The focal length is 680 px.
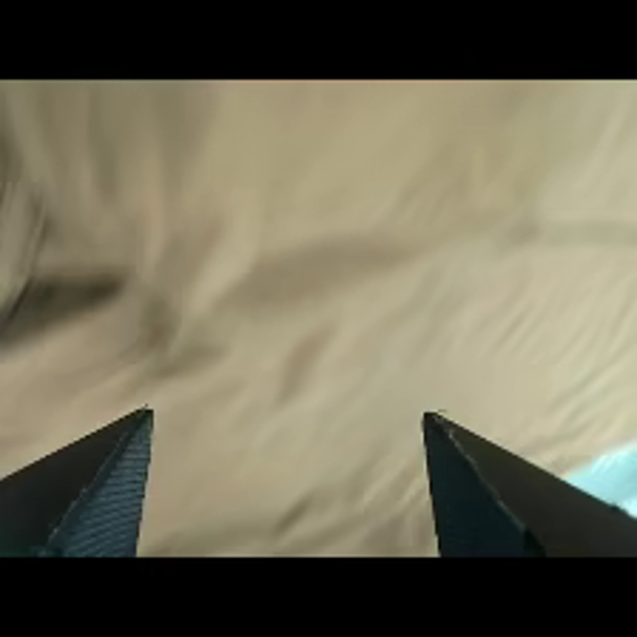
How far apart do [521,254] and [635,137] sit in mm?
70

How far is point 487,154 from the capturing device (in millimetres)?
256

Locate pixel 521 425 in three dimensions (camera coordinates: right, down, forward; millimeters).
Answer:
(131, 56, 398)

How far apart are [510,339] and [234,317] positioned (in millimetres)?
165

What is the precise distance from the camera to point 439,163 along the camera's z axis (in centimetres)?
24.5

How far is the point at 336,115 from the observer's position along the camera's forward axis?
0.211m

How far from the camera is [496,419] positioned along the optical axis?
0.378 metres

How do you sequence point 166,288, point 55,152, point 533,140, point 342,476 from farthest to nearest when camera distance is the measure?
point 342,476 → point 533,140 → point 166,288 → point 55,152

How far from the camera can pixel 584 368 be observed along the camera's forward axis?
400 mm

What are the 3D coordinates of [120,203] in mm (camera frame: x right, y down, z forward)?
(-49, -35, 190)

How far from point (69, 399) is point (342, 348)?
0.354 ft

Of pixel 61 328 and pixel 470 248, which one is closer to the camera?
pixel 61 328

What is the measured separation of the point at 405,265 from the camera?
267mm

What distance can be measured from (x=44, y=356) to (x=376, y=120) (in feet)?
0.419

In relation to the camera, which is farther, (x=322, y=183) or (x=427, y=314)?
(x=427, y=314)

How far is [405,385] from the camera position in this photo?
1.026ft

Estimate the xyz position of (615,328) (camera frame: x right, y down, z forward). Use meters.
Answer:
(0.183, -0.001, 0.393)

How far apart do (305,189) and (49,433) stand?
0.115 meters

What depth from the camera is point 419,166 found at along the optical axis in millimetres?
241

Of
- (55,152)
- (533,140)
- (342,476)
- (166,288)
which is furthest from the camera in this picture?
(342,476)

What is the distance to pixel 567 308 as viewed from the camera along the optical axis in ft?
1.154

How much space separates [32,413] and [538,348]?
256 mm

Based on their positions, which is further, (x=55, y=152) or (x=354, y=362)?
(x=354, y=362)
